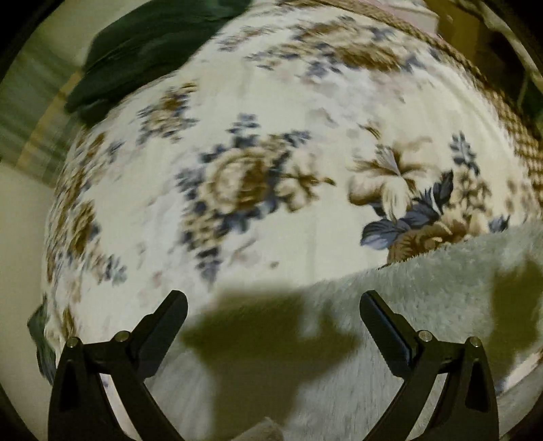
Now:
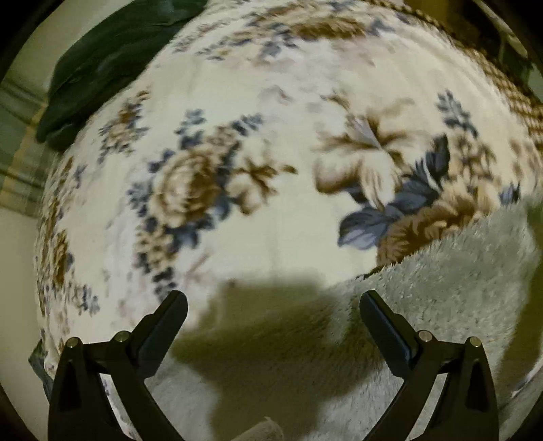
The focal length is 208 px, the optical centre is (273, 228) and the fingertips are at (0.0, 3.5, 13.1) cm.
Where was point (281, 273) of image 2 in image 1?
[315, 260]
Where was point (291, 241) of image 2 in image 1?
[325, 236]
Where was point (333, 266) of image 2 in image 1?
[355, 259]
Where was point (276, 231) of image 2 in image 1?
[315, 227]
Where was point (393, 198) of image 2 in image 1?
[404, 215]
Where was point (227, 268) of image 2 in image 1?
[271, 252]
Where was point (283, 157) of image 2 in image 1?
[325, 170]
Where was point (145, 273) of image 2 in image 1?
[189, 250]
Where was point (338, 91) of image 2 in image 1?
[372, 123]
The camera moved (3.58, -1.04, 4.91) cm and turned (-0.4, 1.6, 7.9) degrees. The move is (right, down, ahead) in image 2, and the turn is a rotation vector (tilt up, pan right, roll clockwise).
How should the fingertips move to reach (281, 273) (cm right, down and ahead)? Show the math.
In image 1: (315, 260)
Lens distortion: small
Without the rotation = (315, 260) rotated by (0.4, -1.6, -7.9) degrees = (313, 253)
Shift in x = 313 − 281 = 32 px
Pixels from centre = 313 − 273 = 40 px
Depth = (focal length × move right − pixels from centre × move ahead) / shift = (208 × 3.58 − 40 × 4.91) / 32 = (744.64 − 196.4) / 32 = 548.24 / 32 = 17.1 cm
Right of the camera = (x − centre x) × depth / focal length = (281 − 273) × 17.1 / 208 = 0.7 cm
Down from the camera = (y − centre y) × depth / focal length = (273 − 228) × 17.1 / 208 = 3.7 cm
Offset = (right, down, depth) − fingertips = (0.7, 3.7, 17.1) − (0.0, 3.5, 13.1) = (0.7, 0.2, 4.0) cm
Between the fingers? no
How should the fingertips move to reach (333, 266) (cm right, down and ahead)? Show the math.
In image 1: (355, 259)
Lens distortion: small
Without the rotation = (355, 259) rotated by (0.4, -1.6, -7.9) degrees = (352, 246)
Shift in y = 246 − 266 = -20 px
Pixels from centre = 246 − 228 = 18 px
Depth = (focal length × move down − pixels from centre × move ahead) / shift = (208 × (-1.04) − 18 × 4.91) / (-20) = (-216.32 − 88.38) / (-20) = -304.7 / (-20) = 15.2 cm
Right of the camera ≈ 4.6 cm
Down from the camera ≈ 2.9 cm
Offset = (right, down, depth) − fingertips = (4.6, 2.9, 15.2) − (0.0, 3.5, 13.1) = (4.6, -0.6, 2.1) cm
Between the fingers? no
